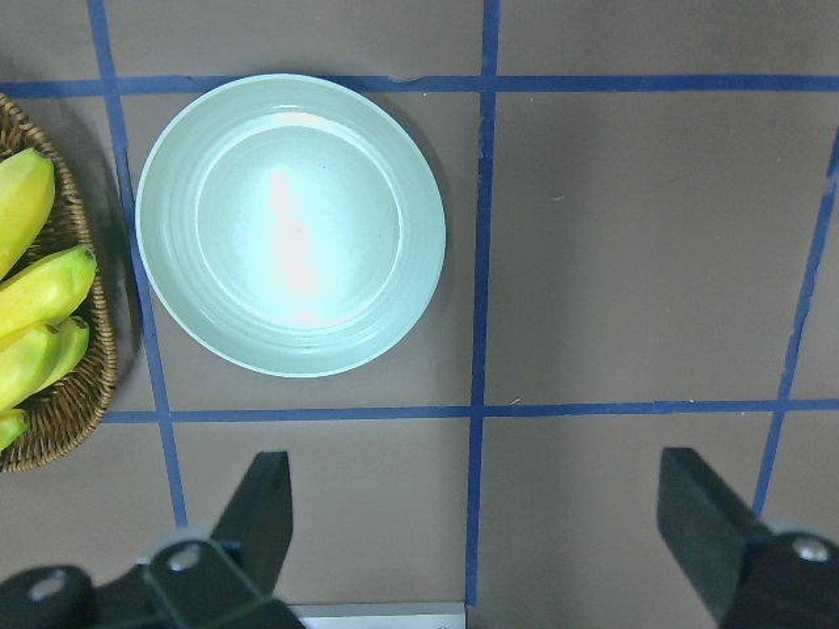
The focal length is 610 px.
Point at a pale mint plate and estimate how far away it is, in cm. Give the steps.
Location: (292, 223)
Edges: (136, 226), (443, 226)
Apparent size = 443 − 136 = 307 px
Actual size ≈ 19.6 cm
Distance = focal length × actual size / apparent size = 610 × 19.6 / 307 = 38.9 cm
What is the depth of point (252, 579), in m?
0.110
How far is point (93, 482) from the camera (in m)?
0.486
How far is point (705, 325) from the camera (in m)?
0.454
